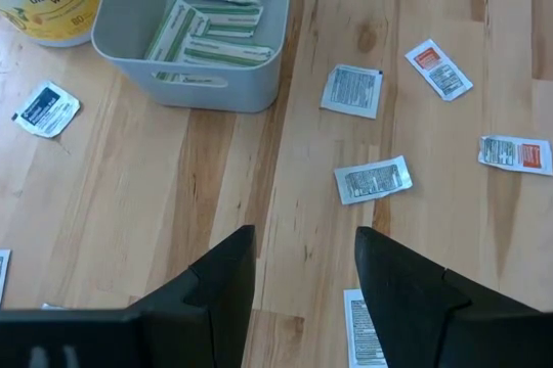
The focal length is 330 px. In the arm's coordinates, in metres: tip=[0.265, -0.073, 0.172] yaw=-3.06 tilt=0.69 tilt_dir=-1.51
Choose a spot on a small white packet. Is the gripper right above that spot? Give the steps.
Small white packet: at (428, 59)
Spot straight below the gripper: (291, 278)
Offset right in the picture ≈ 0.132 m
Offset up in the picture ≈ 0.197 m
Picture right, in the arm's axes = (cos(yaw), sin(yaw)) = (cos(-3.06), sin(-3.06)) = (-0.997, -0.082)
Picture up, in the arm's axes = (-sin(yaw), cos(yaw)) = (0.082, -0.997)
Move = offset right * picture right + offset up * picture up = 0.132 * (-0.997, -0.082) + 0.197 * (0.082, -0.997) = (-0.115, -0.207) m
Target = tip + move = (0.265, -0.073) + (-0.115, -0.207) = (0.150, -0.280) m
Distance to move = sqrt((-0.115)^2 + (-0.207)^2) = 0.237 m
Lined up (within 0.02 m)? 0.237 >= 0.02, so no
